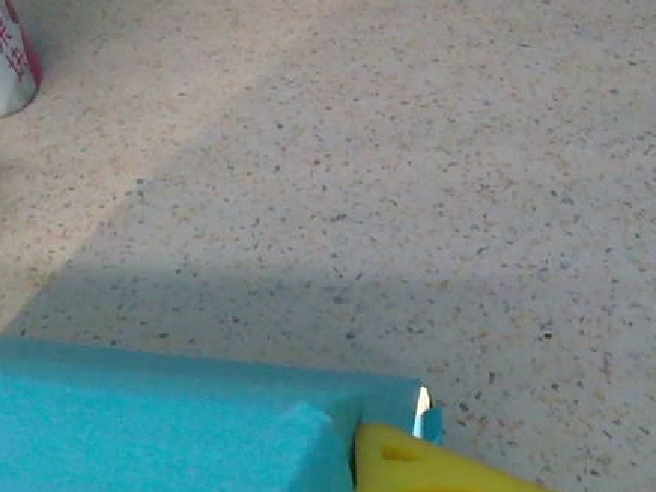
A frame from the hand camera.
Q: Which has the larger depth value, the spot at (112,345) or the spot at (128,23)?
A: spot at (128,23)
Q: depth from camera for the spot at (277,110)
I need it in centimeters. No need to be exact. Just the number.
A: 32
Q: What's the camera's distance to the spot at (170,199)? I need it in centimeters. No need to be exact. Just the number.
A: 29
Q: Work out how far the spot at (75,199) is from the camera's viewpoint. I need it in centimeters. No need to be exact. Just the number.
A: 30
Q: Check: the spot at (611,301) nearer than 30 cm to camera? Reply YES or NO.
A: YES.
